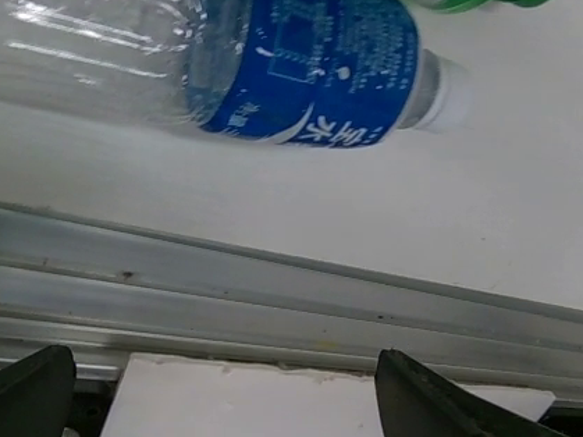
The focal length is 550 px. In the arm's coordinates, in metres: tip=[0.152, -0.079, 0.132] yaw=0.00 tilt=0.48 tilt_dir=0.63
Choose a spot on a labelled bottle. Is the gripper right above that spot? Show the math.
Labelled bottle: at (274, 50)
Where the gripper would land: (124, 189)
Gap right in the image: about 0.042 m
Gap up in the image: about 0.065 m
Image right, in the arm's axes = (cos(yaw), sin(yaw)) = (cos(0.00), sin(0.00)) = (1.000, 0.000)
Image up, in the arm's axes = (-sin(yaw), cos(yaw)) = (0.000, 1.000)
Move = gap right * image right + gap up * image up = 0.042 * (1.000, 0.000) + 0.065 * (0.000, 1.000) = (0.042, 0.065) m
Target = tip + move = (0.152, -0.079) + (0.042, 0.065) = (0.194, -0.014) m
Length of the move = sqrt(0.042^2 + 0.065^2) = 0.077 m
Lined up (within 0.02 m)? 0.077 >= 0.02, so no
